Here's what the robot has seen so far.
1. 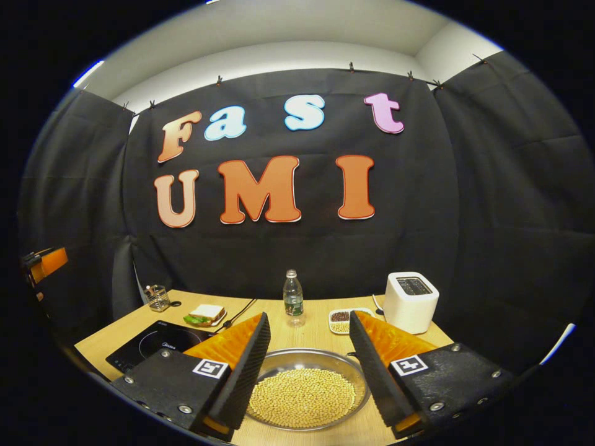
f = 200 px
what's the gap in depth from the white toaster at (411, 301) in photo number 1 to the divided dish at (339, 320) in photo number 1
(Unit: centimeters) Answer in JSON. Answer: {"value_cm": 16.4}
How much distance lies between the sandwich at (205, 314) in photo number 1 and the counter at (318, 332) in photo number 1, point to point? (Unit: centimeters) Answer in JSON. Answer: {"value_cm": 39.3}
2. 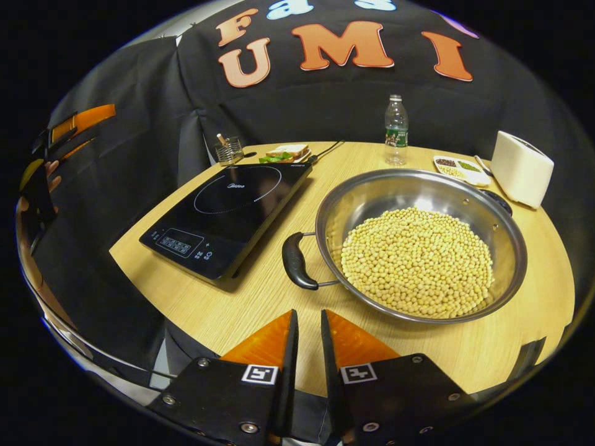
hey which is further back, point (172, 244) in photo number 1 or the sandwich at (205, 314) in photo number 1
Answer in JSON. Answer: {"value": "point (172, 244) in photo number 1"}
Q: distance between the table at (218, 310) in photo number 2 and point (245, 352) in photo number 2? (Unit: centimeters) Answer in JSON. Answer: {"value_cm": 19.0}
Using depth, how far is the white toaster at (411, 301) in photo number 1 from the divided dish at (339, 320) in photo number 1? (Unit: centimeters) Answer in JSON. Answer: {"value_cm": 26.3}
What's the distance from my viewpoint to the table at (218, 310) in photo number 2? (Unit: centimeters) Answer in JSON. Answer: {"value_cm": 24.4}
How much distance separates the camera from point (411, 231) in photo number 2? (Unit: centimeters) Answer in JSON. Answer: {"value_cm": 27.1}
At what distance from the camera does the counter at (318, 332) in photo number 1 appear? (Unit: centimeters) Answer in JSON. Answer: {"value_cm": 54.3}
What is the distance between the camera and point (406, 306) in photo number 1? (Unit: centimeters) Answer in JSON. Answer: {"value_cm": 42.1}
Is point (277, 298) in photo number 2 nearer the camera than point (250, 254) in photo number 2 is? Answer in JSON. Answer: {"value": true}
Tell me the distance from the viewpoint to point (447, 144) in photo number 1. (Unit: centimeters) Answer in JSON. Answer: {"value_cm": 74.5}
